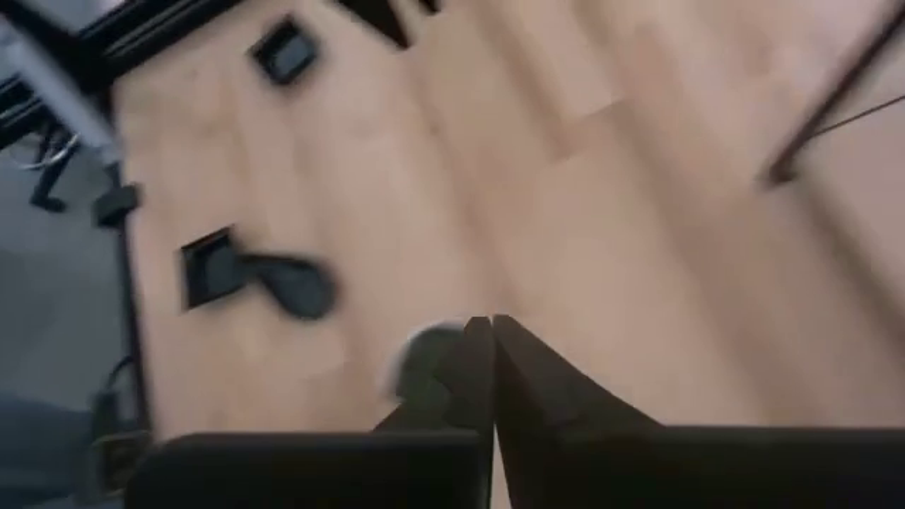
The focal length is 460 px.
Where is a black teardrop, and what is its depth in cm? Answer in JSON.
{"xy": [297, 280], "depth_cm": 37.2}
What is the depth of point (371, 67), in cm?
42.0
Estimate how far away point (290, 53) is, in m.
0.438
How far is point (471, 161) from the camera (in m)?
0.367
